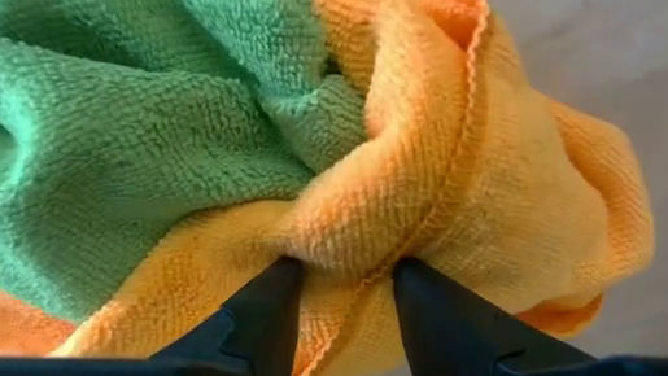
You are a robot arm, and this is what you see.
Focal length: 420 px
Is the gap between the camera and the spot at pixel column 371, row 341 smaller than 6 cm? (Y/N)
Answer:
N
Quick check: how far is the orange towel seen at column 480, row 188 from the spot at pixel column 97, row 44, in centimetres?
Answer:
8.9 cm
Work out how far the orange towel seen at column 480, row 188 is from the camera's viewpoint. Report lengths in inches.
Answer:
3.5 in
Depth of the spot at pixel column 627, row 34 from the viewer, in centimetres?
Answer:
13.4 cm
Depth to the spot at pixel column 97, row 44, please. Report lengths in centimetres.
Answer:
9.1 cm
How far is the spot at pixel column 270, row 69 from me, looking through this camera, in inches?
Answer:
3.5 in
